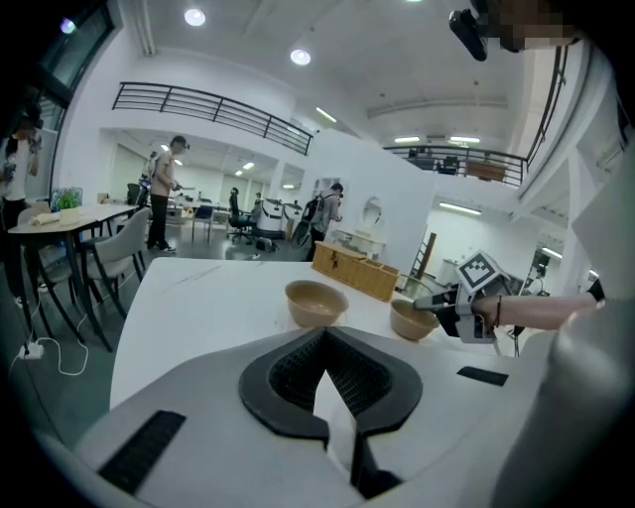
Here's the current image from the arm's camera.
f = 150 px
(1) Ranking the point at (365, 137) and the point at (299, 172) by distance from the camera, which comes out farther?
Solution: The point at (365, 137) is further away.
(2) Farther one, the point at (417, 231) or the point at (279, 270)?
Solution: The point at (417, 231) is the farther one.
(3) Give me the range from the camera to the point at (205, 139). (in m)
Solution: Around 2.76 m.
